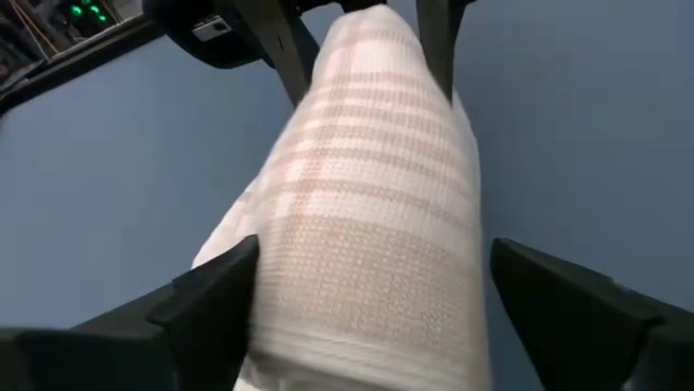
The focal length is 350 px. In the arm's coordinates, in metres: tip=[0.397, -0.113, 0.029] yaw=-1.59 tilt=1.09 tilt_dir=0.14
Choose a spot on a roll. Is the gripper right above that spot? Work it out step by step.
Roll: at (374, 261)
Where the gripper would land: (382, 260)
Offset right in the image ≈ 0.002 m
Offset up in the image ≈ -0.013 m
Image right, in the arm's axes = (cos(yaw), sin(yaw)) = (cos(-1.59), sin(-1.59)) = (-0.019, -1.000)
Image up, in the arm's axes = (-sin(yaw), cos(yaw)) = (1.000, -0.019)
Move = offset right × image right + offset up × image up = 0.002 × (-0.019, -1.000) + (-0.013) × (1.000, -0.019) = (-0.013, -0.002) m
New position = tip + move = (0.397, -0.113) + (-0.013, -0.002) = (0.384, -0.115) m
Length of the move = √((-0.013)² + (-0.002)²) = 0.013 m
Lined up (within 0.02 m)? 0.013 < 0.02, so yes
